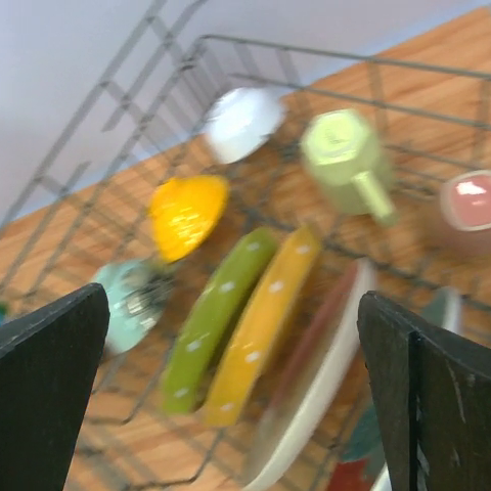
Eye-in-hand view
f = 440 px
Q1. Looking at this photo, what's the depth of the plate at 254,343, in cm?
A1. about 30.7 cm

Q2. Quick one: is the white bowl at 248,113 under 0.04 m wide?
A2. no

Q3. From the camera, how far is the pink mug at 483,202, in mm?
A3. about 353 mm

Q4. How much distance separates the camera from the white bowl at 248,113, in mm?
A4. about 536 mm

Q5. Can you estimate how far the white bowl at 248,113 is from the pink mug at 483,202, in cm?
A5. about 29.2 cm

